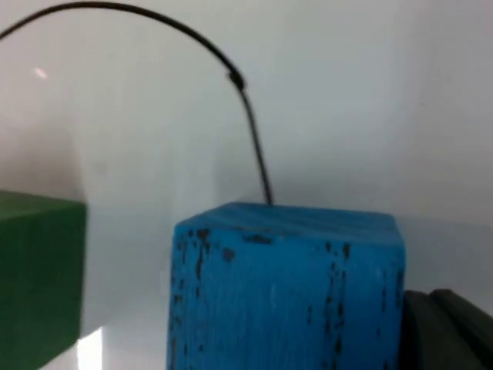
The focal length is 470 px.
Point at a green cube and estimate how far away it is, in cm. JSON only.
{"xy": [41, 229], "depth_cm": 14.0}
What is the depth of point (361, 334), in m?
0.093
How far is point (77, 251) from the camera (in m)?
0.159
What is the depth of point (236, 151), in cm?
15.2
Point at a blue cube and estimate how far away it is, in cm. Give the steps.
Pixel: (281, 288)
Endpoints: (172, 286), (402, 286)
Size in the image = 402 - 172 = 230 px
Physical size ≈ 4.8 cm
Distance from the camera = focal length * physical size / size in the image = 470 * 4.8 / 230 = 9.8 cm
